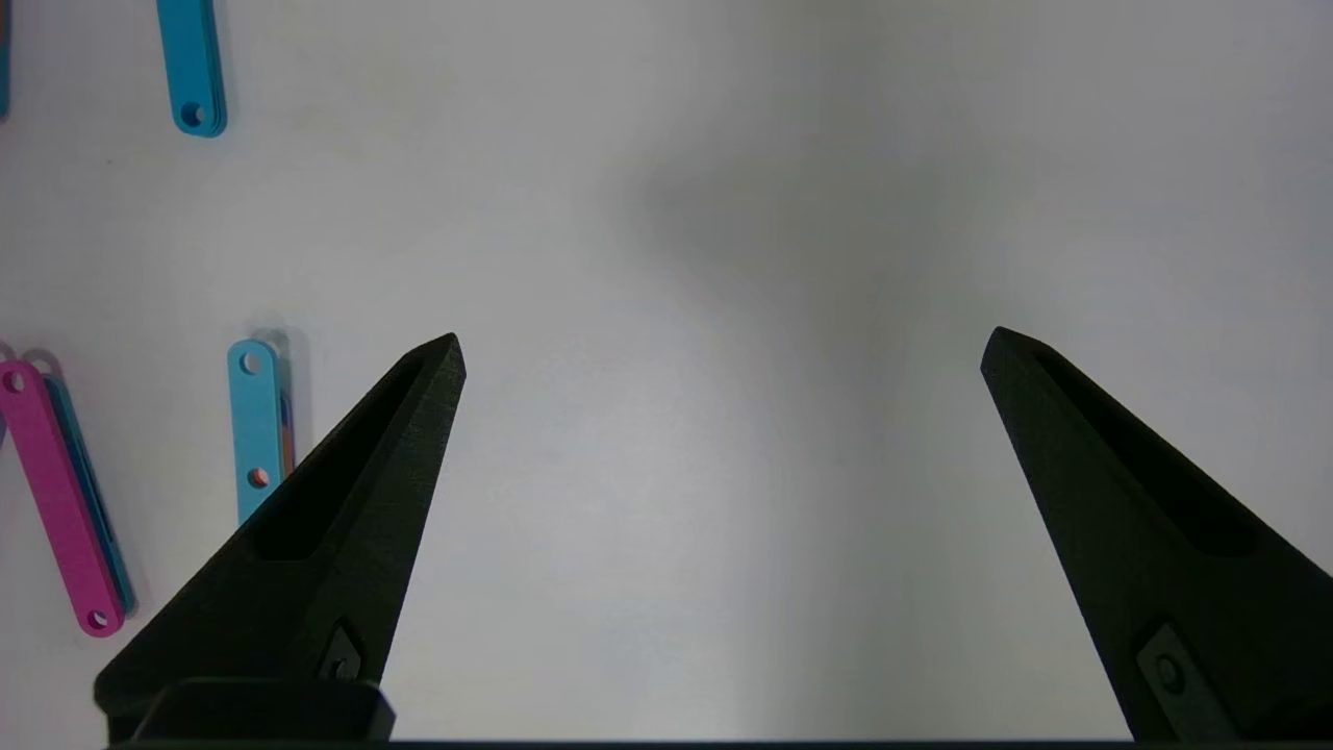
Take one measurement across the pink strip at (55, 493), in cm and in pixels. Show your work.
Actual span ~ 13.0 cm
Opposite edges: (9, 362), (106, 636)
Apparent span = sqrt((106 - 9)**2 + (636 - 362)**2) = 291 px
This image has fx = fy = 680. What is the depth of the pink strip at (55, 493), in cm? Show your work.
Depth = focal length * actual span / apparent span = 680 * 13.0 / 291 = 30.4 cm
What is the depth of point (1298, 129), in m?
0.254
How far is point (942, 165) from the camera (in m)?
0.264
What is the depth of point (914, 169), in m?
0.265
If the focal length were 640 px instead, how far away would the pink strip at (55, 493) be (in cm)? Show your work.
Depth = focal length * actual span / apparent span = 640 * 13.0 / 291 = 28.6 cm
